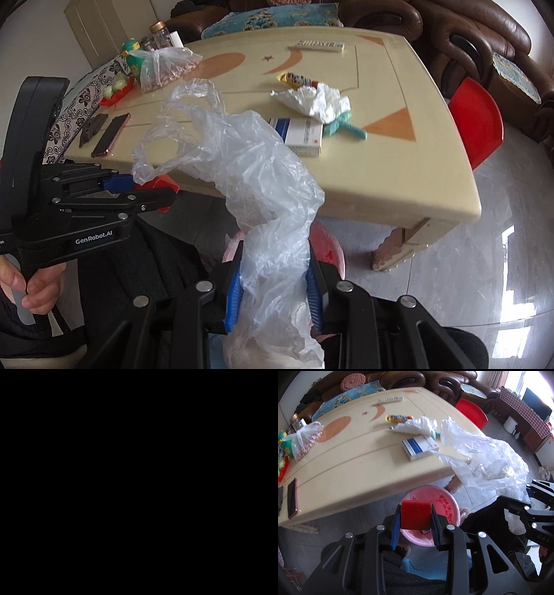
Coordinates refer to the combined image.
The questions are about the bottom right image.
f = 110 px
How much distance separates the camera from the pink-lined bin at pixel [445, 505]?
a: 154.8 cm
b: 268.6 cm
c: 89.2 cm
d: 51.4 cm
Answer: d: 51.4 cm
Tell me which of the small red box at pixel [416, 515] and the table at pixel [355, 467] sits nearer to the lens.
a: the small red box
b: the table
Answer: a: the small red box
Would you say the spot at [444, 548] or the spot at [414, 485] is farther from the camera?
a: the spot at [414, 485]
b: the spot at [444, 548]
Answer: a: the spot at [414, 485]
How far from the camera would you say the spot at [378, 438] is?
a: 50.1 cm
b: 31.2 cm
Answer: b: 31.2 cm
